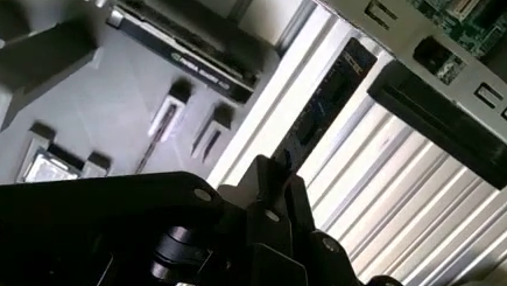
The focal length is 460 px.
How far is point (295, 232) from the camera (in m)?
0.122
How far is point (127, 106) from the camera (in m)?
0.345
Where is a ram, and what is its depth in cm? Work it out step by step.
Location: (332, 100)
Edges: (290, 154), (364, 48)
Apparent span = sqrt((364 - 290)**2 + (154 - 48)**2) = 129 px
Physical span ~ 4.0 cm
Depth = focal length * physical span / apparent span = 460 * 4.0 / 129 = 14.3 cm
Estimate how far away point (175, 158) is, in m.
0.367
